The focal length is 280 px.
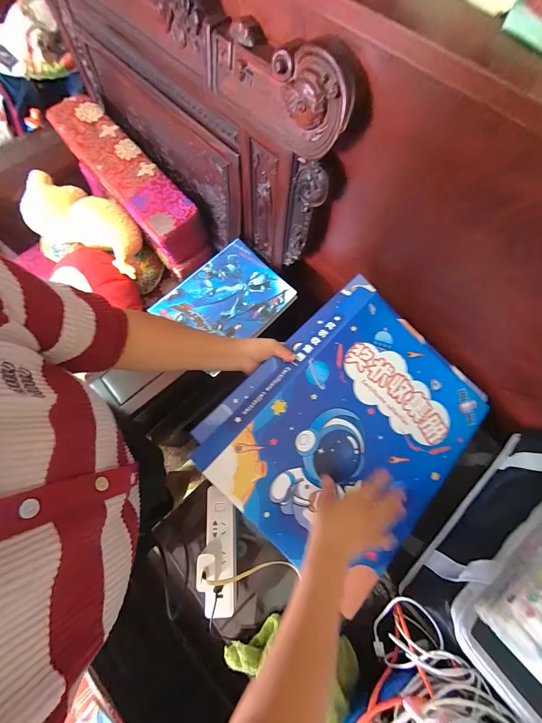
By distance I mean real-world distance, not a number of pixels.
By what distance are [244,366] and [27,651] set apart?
0.380 metres

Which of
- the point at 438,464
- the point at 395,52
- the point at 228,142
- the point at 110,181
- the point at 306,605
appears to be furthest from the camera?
the point at 110,181

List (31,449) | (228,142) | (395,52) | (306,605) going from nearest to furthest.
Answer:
(31,449), (306,605), (395,52), (228,142)

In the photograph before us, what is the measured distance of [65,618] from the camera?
195 mm

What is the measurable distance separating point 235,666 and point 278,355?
0.484 meters

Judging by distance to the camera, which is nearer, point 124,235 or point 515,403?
point 515,403

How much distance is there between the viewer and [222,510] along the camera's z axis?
0.480 m

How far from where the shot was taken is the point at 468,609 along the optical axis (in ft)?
1.090

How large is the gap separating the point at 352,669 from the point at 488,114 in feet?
2.409

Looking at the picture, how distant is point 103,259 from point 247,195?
0.513 metres

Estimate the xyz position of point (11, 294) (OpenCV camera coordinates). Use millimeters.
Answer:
(-218, -56, 236)

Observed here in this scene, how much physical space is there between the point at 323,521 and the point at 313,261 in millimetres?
593

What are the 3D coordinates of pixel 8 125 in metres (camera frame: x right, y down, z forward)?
(-0.924, -0.829, 0.989)

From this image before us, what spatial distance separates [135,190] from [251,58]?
0.495 meters

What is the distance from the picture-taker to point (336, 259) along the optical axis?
2.223 ft

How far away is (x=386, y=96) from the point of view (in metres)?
0.365

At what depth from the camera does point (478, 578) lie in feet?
1.160

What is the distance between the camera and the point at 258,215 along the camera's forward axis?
2.170 ft

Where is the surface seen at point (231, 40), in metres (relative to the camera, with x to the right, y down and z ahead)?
(-0.061, -0.497, 0.435)

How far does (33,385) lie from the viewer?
0.737 feet

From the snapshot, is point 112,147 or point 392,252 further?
point 112,147

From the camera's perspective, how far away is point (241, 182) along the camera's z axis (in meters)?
0.631

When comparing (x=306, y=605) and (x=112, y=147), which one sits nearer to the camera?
(x=306, y=605)
